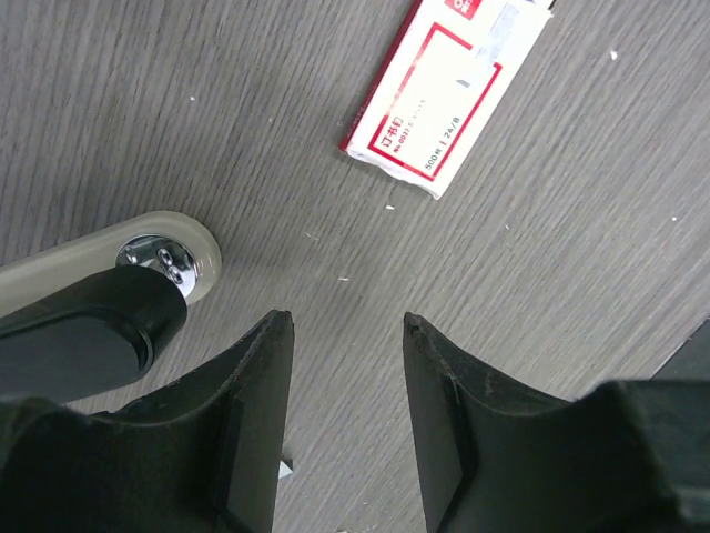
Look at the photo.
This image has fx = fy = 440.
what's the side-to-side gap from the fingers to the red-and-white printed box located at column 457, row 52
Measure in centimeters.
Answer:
Right 3.5 cm
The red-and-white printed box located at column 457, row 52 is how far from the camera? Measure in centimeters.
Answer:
Roughly 13.4 cm
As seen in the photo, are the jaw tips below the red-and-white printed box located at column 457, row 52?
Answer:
Yes
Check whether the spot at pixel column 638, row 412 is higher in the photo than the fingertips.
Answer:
No
